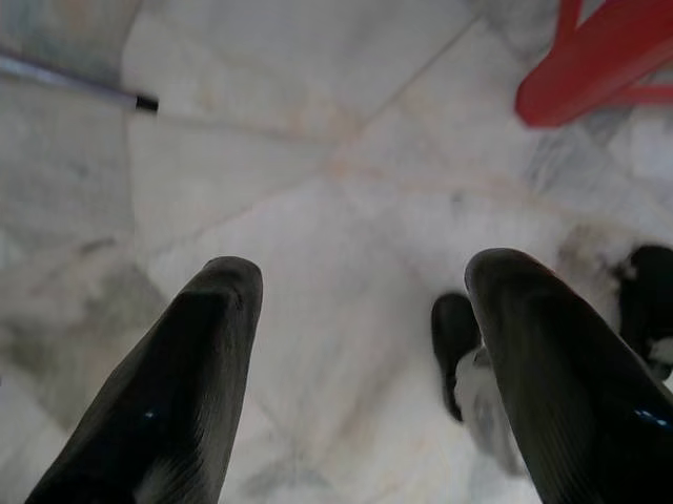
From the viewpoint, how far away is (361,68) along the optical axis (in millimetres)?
618

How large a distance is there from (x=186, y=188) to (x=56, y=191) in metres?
0.223

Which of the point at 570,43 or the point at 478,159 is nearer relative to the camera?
the point at 570,43

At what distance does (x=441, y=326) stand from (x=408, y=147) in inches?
10.24

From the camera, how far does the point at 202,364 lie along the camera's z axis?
62mm

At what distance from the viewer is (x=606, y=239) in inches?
23.82

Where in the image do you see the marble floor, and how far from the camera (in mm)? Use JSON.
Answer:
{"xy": [317, 126], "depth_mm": 629}

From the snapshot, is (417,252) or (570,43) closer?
(570,43)

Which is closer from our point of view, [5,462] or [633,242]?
[633,242]

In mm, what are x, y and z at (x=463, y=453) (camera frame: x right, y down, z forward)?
(180, 299, 634)

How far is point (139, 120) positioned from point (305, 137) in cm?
26.3

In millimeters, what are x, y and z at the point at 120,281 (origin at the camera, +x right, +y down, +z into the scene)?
(-353, 47, 677)

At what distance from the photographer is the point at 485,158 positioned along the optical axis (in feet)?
2.003

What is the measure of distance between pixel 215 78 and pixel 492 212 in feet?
1.501

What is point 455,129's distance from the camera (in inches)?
24.07

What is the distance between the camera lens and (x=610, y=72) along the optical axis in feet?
1.386

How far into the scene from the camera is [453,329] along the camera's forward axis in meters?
0.591

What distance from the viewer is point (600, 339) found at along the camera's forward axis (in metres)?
0.065
